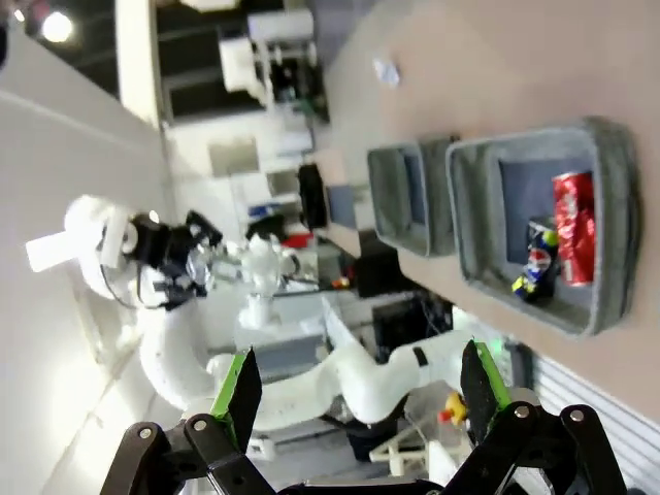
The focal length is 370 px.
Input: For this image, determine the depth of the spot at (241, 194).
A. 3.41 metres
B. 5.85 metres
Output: B
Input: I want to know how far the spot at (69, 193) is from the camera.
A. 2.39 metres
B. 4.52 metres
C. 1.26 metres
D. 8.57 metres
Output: A
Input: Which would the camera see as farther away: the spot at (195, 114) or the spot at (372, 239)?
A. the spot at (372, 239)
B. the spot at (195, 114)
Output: B
